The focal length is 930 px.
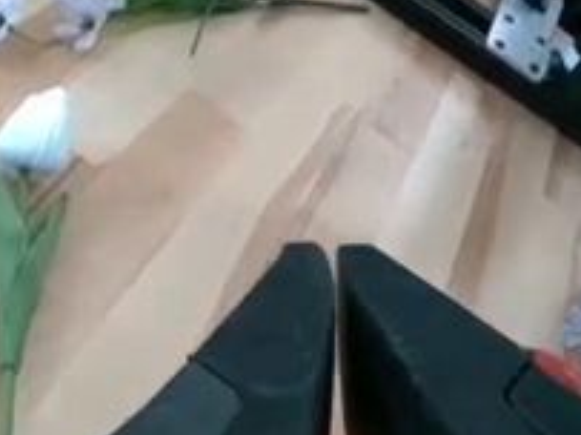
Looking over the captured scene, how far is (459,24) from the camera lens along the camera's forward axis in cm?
69.1

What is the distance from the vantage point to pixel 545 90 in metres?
0.687

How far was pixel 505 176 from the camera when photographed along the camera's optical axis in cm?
61.5

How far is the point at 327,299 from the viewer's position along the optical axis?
0.090 metres

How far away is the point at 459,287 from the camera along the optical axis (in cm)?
51.0

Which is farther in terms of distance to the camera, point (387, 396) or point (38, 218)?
point (38, 218)

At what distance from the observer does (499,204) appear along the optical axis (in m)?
0.586

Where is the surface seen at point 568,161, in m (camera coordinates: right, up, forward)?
(0.198, 0.041, 0.672)

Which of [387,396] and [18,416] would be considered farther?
[18,416]

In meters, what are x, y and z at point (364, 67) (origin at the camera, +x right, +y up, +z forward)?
(0.049, 0.101, 0.616)

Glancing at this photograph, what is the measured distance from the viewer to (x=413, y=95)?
62.4cm

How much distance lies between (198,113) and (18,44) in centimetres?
10.1

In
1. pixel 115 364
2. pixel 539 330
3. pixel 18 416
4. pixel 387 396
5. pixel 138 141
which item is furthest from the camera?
pixel 539 330

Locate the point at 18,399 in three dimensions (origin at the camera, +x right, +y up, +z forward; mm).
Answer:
(-98, -64, 335)

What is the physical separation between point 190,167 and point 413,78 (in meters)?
0.233

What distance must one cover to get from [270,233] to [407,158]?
0.141 metres

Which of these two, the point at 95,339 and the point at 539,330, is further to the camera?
the point at 539,330

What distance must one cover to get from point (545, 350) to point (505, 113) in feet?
0.724

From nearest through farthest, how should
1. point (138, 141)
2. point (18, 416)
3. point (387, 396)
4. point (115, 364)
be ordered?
point (387, 396) → point (18, 416) → point (115, 364) → point (138, 141)

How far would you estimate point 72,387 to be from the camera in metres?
0.350

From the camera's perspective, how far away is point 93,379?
0.357 metres

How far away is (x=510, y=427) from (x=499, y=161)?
1.876ft

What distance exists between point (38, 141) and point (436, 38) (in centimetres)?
38.7
